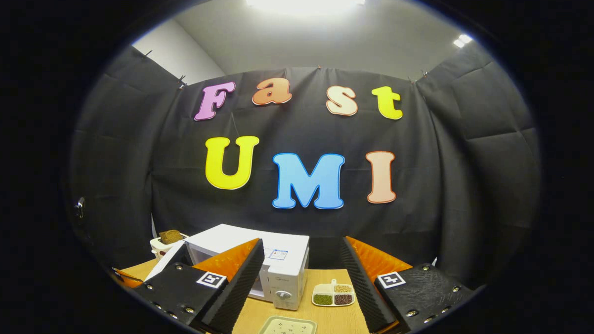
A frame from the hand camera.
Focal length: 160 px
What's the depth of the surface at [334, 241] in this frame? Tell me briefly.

The depth at the surface at [334, 241] is 62.9 cm.

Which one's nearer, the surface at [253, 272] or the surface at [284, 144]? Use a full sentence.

The surface at [253, 272] and the surface at [284, 144] differ in depth, and the closer of them is the surface at [253, 272].

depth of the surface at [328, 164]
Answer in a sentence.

The distance between the camera and the surface at [328, 164] comes out to 68.9 cm.

